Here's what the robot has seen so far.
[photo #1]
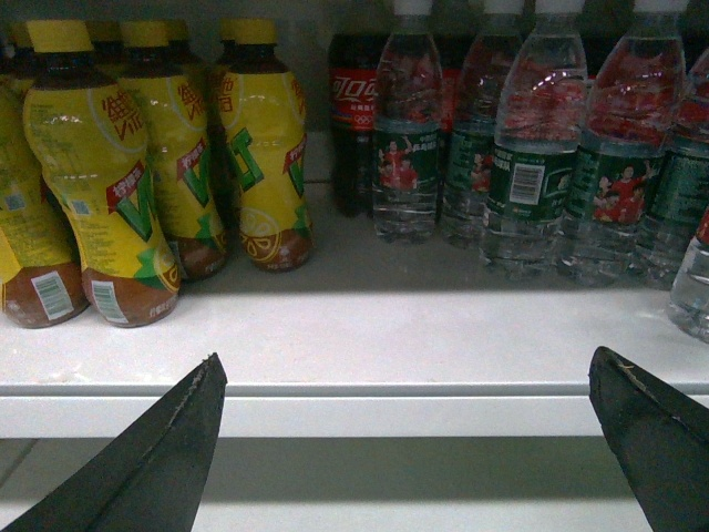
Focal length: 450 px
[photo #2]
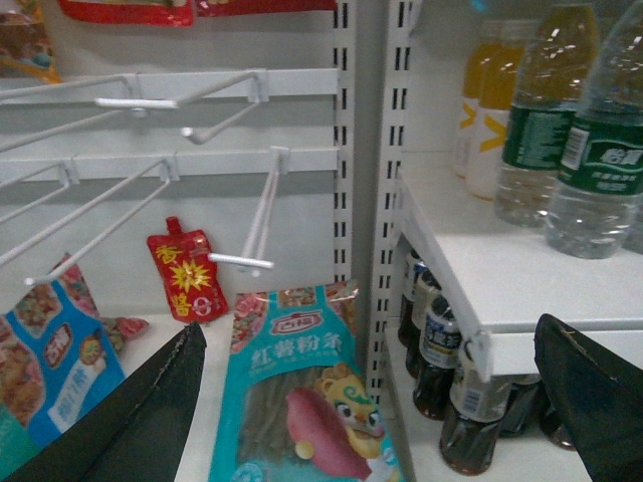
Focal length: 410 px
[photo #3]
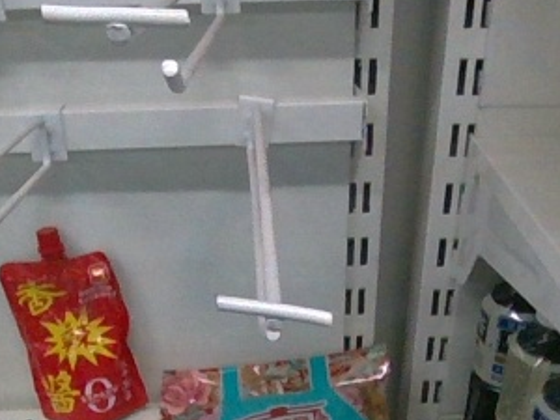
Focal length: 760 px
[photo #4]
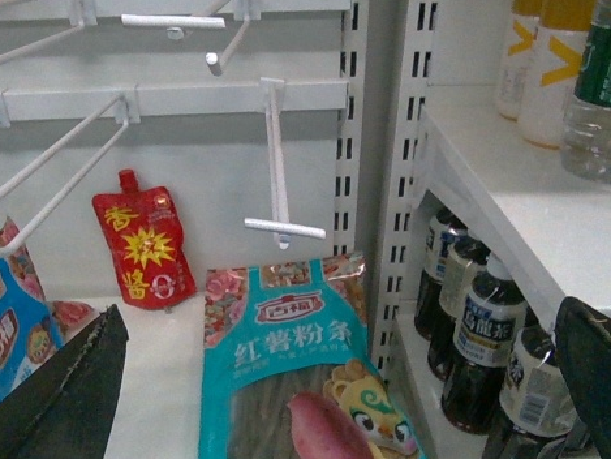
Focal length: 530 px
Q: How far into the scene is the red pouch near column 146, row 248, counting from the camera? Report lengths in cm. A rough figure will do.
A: 61 cm.
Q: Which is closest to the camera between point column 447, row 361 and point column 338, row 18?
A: Point column 338, row 18.
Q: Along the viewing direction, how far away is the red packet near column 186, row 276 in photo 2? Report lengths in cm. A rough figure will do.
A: 62 cm.
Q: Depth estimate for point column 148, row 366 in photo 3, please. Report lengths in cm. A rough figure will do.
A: 65 cm.
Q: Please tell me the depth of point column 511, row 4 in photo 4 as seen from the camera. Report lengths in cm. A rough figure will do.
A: 52 cm.
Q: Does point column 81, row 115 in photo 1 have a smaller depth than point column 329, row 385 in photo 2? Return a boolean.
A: True
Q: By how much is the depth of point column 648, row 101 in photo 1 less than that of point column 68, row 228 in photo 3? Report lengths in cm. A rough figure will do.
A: 28 cm.
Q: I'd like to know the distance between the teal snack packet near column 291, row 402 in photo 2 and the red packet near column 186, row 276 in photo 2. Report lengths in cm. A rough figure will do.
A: 28 cm.
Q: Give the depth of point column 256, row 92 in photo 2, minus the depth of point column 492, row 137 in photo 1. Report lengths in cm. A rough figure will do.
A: 8 cm.
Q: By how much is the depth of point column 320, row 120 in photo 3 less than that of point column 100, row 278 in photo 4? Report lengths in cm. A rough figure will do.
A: 11 cm.
